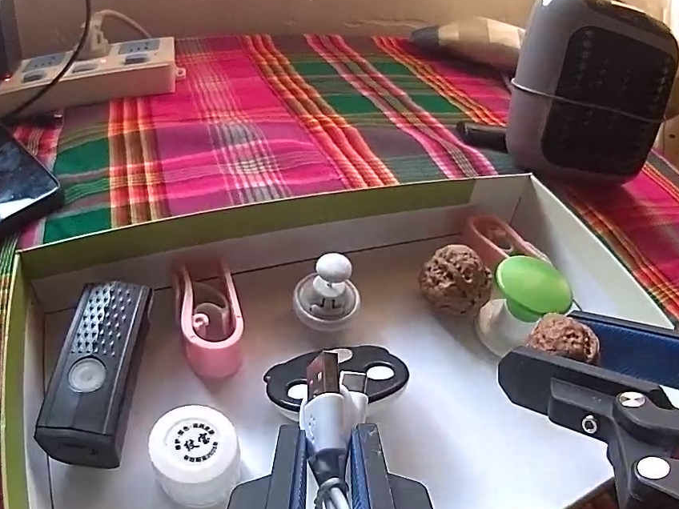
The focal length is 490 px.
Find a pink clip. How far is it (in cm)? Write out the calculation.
Position in the image: (212, 324)
Edge pixels: (180, 323), (240, 312)
Apparent size = √((240 − 180)² + (323 − 312)²) = 61 px
Real size ≈ 2.2 cm
Depth = focal length × real size / apparent size = 490 × 2.2 / 61 = 17.7 cm
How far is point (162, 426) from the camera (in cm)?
13.8
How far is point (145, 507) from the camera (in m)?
0.138
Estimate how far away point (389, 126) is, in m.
0.328
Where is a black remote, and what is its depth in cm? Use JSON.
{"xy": [92, 382], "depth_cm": 14.0}
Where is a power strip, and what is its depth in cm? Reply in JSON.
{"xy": [136, 68], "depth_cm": 31.3}
